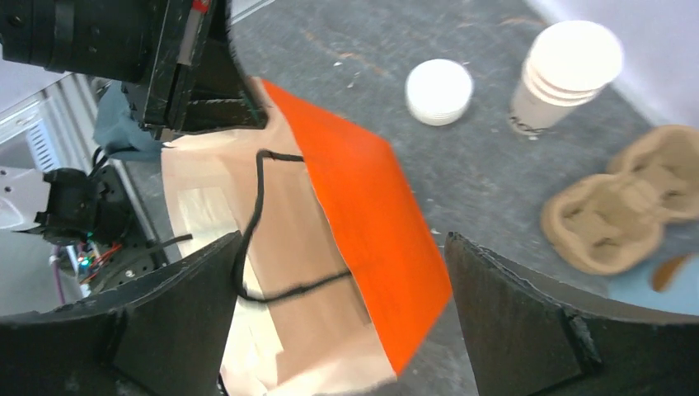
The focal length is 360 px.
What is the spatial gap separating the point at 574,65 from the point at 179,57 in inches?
15.84

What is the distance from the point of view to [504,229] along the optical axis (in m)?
0.49

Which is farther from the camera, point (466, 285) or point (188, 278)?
point (466, 285)

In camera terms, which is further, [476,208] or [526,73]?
[476,208]

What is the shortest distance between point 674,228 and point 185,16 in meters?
0.60

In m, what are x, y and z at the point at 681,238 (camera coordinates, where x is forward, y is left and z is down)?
(0.463, -0.437, 0.052)

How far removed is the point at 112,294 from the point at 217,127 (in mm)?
189

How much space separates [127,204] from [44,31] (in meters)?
0.45

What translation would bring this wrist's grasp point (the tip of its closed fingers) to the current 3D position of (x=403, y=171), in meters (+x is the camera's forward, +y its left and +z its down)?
(0.377, -0.084, -0.058)

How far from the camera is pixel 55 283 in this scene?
20.86 inches

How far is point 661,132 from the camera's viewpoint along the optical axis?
1.410ft

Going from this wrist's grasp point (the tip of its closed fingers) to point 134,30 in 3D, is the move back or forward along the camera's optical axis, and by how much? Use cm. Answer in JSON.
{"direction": "forward", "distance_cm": 2.8}

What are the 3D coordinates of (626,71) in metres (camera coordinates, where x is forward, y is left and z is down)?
(0.528, -0.417, -0.191)

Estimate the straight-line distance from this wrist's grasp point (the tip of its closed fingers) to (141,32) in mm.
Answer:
148

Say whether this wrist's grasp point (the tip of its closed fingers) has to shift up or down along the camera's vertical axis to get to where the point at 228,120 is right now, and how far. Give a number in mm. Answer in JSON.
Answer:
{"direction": "up", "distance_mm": 74}

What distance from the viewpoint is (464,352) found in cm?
45.3

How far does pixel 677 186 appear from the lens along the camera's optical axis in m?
0.45

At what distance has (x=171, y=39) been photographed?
0.18 m

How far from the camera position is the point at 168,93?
0.644 feet

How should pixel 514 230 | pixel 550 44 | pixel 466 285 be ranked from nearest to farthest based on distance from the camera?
pixel 466 285, pixel 550 44, pixel 514 230

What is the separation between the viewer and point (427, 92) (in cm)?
50.9

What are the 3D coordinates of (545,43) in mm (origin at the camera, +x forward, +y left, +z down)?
(401, -224, -177)

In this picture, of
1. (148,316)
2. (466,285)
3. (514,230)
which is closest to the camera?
(148,316)

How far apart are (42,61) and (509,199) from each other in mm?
503

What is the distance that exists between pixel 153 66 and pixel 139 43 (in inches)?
0.53

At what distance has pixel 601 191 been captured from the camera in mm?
432
